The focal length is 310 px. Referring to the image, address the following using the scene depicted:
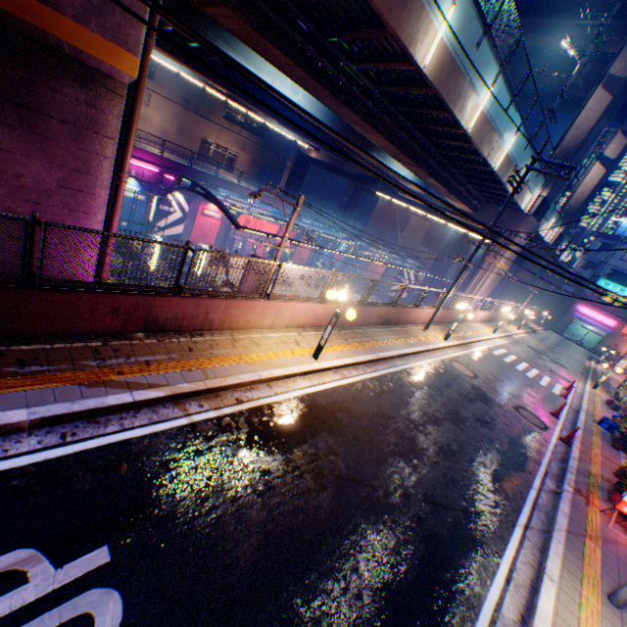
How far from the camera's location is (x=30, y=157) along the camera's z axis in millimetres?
5629

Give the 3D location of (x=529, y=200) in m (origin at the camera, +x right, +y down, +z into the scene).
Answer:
(17.29, -9.06, 25.09)

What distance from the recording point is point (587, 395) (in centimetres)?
2028

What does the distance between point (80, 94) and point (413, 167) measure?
18636 mm

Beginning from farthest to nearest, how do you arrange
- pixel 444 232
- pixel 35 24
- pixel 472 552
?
1. pixel 444 232
2. pixel 472 552
3. pixel 35 24

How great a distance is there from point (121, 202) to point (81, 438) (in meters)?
5.23

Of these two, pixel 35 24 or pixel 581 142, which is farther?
pixel 581 142

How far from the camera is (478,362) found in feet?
56.1

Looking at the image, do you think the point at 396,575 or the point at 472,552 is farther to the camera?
the point at 472,552

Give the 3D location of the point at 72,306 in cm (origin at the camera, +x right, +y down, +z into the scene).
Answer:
(-451, -14, 586)

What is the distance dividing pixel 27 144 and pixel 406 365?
483 inches

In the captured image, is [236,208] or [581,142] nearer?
[236,208]

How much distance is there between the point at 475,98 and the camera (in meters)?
13.8

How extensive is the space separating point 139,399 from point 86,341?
72.0 inches

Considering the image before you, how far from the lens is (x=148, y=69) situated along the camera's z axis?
249 inches

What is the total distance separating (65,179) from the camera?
6094 millimetres

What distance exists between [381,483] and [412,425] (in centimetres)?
281

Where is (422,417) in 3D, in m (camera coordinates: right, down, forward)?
(3.32, 3.17, 9.53)

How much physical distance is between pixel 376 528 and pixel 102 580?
411 cm

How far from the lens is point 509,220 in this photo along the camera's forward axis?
2619 cm

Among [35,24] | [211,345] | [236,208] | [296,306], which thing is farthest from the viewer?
[236,208]

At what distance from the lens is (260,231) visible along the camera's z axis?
758 inches

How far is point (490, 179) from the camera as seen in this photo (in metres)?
21.7
